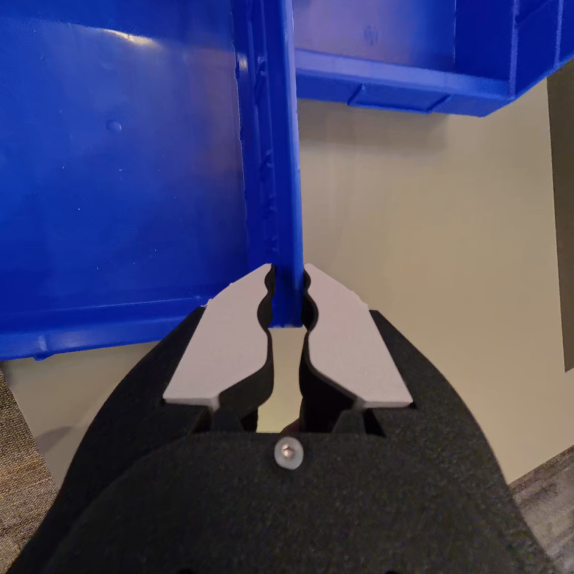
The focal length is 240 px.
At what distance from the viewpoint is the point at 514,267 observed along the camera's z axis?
28.6cm

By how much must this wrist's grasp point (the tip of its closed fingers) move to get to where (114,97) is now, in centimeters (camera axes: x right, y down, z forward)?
(-11.9, -11.9, 2.2)

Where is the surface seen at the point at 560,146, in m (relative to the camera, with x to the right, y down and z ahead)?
(0.326, -0.167, 0.286)

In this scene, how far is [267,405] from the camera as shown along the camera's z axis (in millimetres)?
227

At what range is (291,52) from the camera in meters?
0.106

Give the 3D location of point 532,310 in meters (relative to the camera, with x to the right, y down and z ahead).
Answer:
(0.307, 0.029, 0.300)

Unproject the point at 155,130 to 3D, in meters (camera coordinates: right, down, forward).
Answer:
(-0.095, -0.113, 0.174)

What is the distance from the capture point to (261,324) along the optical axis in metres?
0.090

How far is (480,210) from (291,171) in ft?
0.865

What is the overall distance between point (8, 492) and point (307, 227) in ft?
4.407

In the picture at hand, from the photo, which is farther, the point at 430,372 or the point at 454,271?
the point at 454,271

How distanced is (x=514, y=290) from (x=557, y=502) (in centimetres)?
237.3

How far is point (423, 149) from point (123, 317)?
0.995ft

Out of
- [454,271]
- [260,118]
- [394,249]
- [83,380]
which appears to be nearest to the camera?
[260,118]

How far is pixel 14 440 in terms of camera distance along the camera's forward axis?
2.624ft

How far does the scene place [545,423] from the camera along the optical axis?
0.326m

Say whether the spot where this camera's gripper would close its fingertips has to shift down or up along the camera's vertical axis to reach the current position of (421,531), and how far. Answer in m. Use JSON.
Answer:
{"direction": "down", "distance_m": 0.051}

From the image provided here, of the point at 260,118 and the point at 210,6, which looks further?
the point at 210,6

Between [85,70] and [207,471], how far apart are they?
242 mm

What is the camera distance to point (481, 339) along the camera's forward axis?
28.5 cm

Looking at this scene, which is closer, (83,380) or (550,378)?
(83,380)

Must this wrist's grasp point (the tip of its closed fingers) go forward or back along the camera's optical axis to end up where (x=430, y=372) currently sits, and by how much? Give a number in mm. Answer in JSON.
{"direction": "back", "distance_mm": 73}

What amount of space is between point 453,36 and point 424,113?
0.097m

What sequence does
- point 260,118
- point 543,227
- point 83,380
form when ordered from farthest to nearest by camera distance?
point 543,227
point 83,380
point 260,118

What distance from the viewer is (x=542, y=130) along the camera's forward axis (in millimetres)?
277

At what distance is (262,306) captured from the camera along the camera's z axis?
0.096 m

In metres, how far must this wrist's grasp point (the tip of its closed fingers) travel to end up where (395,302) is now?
0.158
